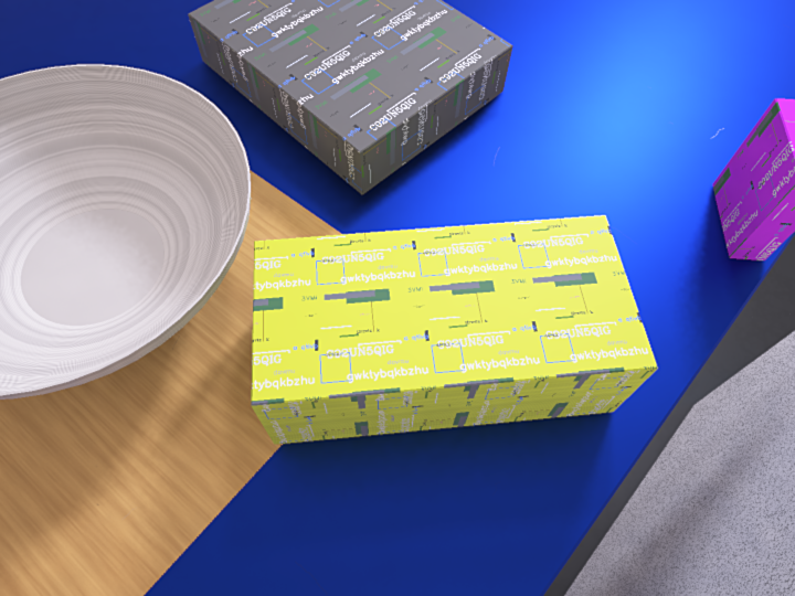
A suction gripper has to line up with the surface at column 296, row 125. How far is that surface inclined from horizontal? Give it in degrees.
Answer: 90
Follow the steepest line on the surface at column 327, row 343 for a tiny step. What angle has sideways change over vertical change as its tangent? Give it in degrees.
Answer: 90
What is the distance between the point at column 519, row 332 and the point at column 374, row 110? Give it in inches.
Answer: 8.5
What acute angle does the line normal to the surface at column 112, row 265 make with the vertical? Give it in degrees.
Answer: 0
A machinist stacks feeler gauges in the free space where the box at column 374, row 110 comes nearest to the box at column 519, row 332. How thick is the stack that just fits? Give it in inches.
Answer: 3.5
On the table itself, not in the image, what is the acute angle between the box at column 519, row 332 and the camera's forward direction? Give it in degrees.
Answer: 82
